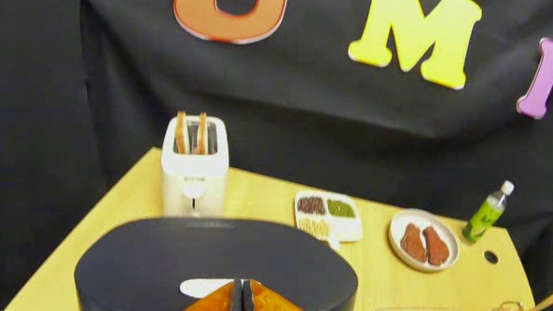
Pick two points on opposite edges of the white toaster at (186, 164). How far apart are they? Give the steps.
Actual size ≈ 11.3 cm
Endpoints: (160, 164), (228, 164)
Size in pixels = 228 - 160 = 68 px
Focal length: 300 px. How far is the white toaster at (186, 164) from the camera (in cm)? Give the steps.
Depth = focal length × actual size / size in pixels = 300 × 11.3 / 68 = 49.9 cm
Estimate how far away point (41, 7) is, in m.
0.489
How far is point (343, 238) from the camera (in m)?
0.569
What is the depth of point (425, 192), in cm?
78.4
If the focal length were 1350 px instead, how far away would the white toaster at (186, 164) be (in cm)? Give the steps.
Depth = focal length × actual size / size in pixels = 1350 × 11.3 / 68 = 224.3 cm
